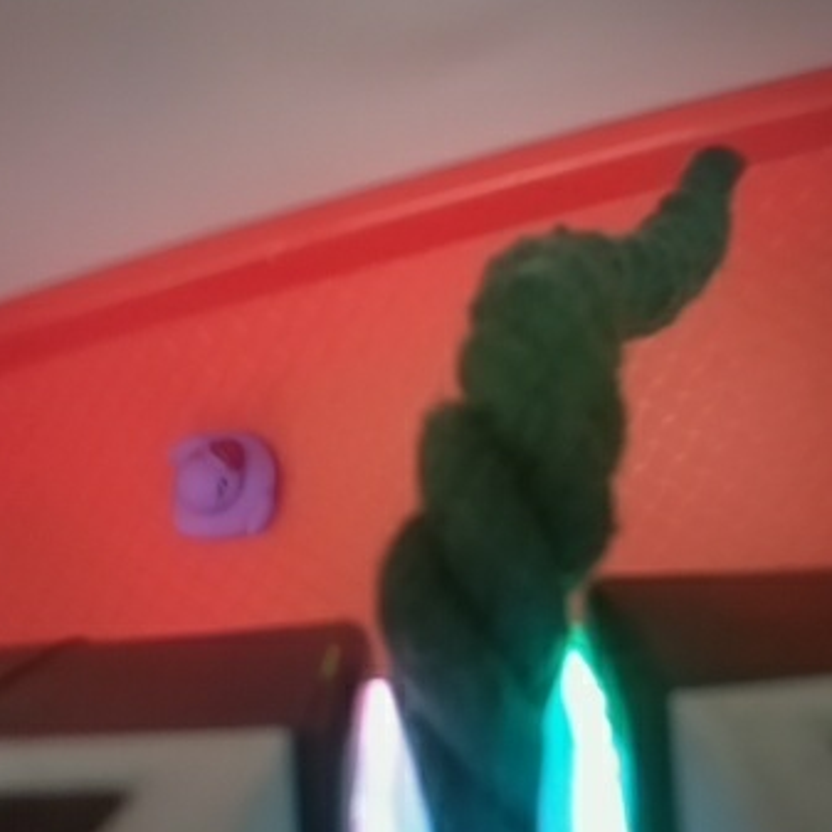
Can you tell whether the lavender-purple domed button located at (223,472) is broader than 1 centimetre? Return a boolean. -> True
